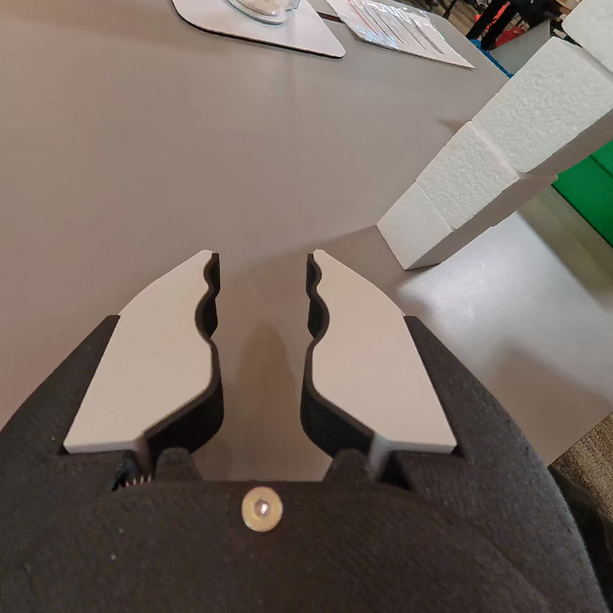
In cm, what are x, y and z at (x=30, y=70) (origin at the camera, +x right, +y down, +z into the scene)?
(-19.7, -16.9, 20.7)

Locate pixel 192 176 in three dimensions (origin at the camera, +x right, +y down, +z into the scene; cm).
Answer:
(-8.2, -9.4, 22.7)

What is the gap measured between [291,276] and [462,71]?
2.067 ft

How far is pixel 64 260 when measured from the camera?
0.163 m

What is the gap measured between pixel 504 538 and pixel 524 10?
348.2 centimetres

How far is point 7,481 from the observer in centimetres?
5.4

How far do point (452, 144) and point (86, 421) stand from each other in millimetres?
248

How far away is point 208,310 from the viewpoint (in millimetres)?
97

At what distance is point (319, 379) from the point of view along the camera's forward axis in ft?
0.254

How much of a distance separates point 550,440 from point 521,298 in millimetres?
123

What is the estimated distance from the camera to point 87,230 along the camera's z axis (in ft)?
0.577

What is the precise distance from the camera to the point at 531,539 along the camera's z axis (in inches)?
2.27

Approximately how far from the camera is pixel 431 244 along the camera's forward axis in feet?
0.828

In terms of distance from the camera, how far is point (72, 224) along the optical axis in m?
0.173

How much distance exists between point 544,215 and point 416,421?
1.542 feet

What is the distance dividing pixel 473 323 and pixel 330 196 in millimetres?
151

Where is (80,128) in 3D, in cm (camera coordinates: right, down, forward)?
(-15.3, -12.1, 20.4)

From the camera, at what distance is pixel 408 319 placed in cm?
9.6
